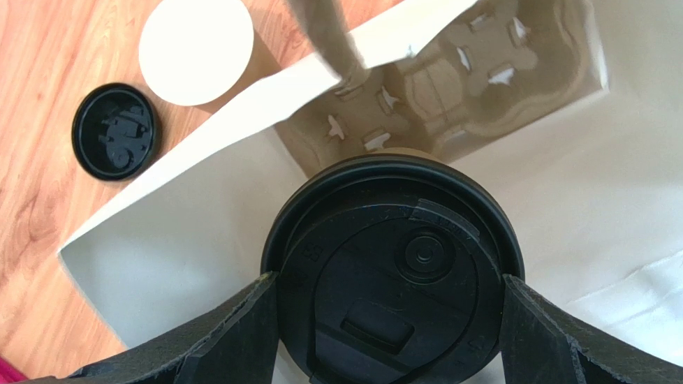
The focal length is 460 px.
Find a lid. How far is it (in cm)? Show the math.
Location: (116, 134)
Edge pixels: (115, 83), (115, 179)
Size in the image = 179 − 83 = 96 px
True size ≈ 8.8 cm
Distance from the camera = focal length × true size / size in the image = 460 × 8.8 / 96 = 42.2 cm
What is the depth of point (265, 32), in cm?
41.1
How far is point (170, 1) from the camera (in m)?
0.326
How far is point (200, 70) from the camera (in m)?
0.316
